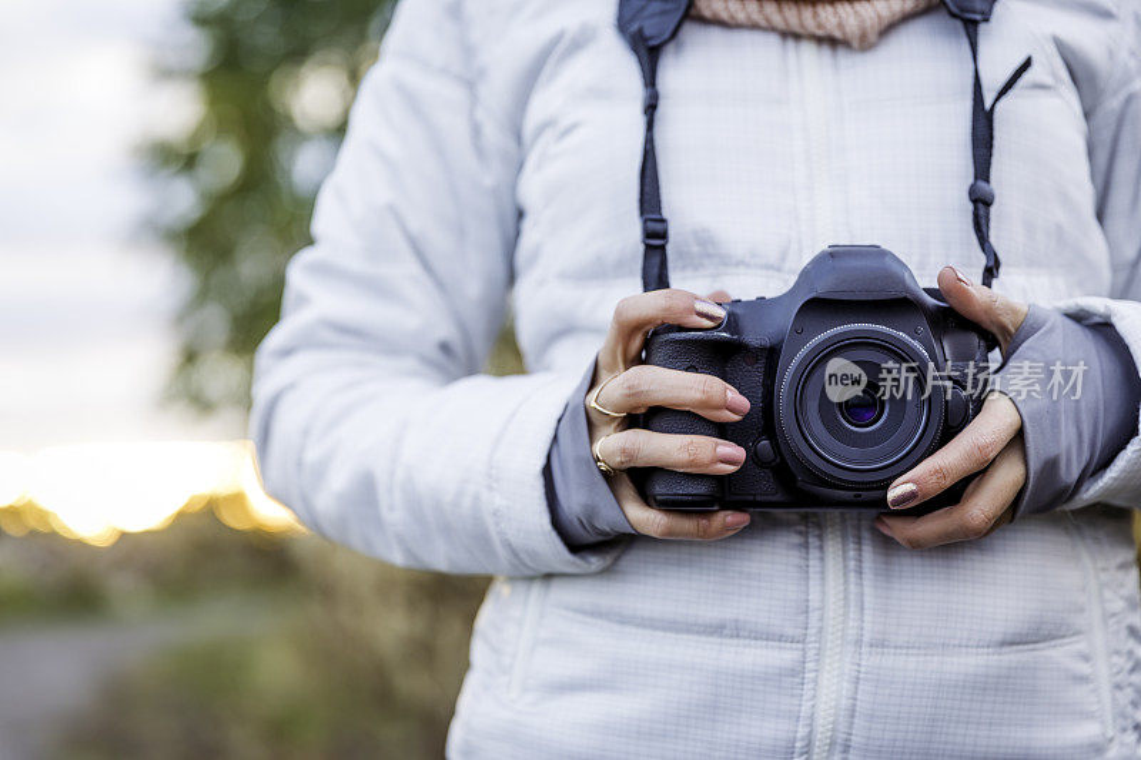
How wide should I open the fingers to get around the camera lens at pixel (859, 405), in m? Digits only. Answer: 0.068
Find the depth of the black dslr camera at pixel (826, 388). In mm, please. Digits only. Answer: 741
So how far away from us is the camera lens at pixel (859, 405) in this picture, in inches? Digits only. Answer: 29.4
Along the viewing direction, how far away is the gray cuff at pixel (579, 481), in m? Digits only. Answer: 0.769
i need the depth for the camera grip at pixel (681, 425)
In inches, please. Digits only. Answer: 29.5
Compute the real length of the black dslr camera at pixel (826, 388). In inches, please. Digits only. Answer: 6.1
